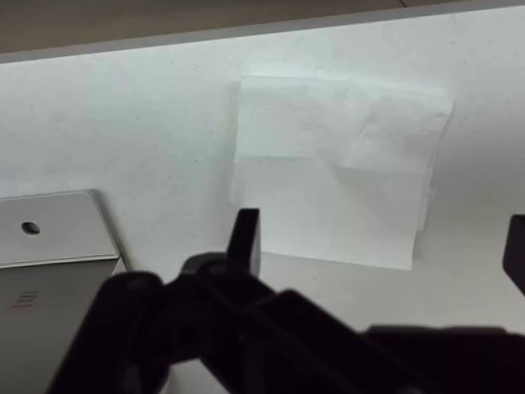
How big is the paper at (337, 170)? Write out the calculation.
Physical size ≈ 22.0 cm
Opposite edges: (235, 158), (428, 182)
Apparent size = √((428 − 235)² + (182 − 158)²) = 194 px
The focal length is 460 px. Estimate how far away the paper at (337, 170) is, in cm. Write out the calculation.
Distance from the camera = focal length × physical size / apparent size = 460 × 22.0 / 194 = 52.2 cm
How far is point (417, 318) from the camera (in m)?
0.63
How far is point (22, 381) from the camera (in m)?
0.42
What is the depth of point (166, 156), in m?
0.52
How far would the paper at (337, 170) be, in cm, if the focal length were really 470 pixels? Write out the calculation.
Distance from the camera = focal length × physical size / apparent size = 470 × 22.0 / 194 = 53.3 cm
